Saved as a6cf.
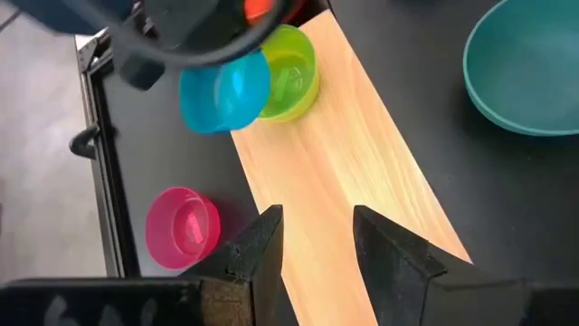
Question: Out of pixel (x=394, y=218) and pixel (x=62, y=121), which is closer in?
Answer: Pixel (x=394, y=218)

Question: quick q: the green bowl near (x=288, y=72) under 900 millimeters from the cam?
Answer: Yes

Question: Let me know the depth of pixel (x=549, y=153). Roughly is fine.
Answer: 314 millimeters

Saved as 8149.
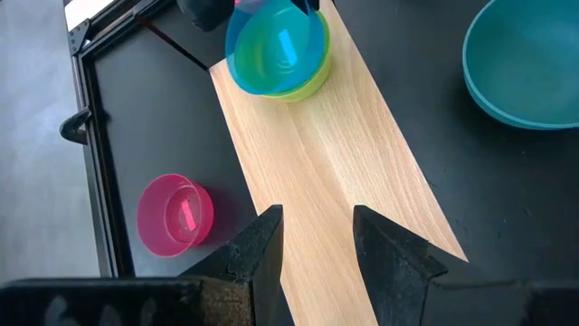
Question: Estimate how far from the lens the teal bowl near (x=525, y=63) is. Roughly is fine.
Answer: 324 millimeters

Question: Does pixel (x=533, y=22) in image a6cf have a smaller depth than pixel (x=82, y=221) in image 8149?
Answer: Yes

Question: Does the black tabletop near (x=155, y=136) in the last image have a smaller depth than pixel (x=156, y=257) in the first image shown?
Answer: No

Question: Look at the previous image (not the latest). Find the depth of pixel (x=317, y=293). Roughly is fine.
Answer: 342 millimeters

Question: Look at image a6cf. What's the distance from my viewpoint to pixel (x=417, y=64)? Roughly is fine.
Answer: 382 millimeters

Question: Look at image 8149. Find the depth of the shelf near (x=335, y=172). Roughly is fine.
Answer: 349 millimeters

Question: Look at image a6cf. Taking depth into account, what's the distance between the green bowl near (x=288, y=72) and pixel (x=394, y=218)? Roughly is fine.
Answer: 228 millimeters

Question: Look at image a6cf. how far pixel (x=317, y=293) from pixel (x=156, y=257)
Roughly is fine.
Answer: 247 millimeters

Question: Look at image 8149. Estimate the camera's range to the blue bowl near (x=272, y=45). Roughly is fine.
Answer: 358 millimeters

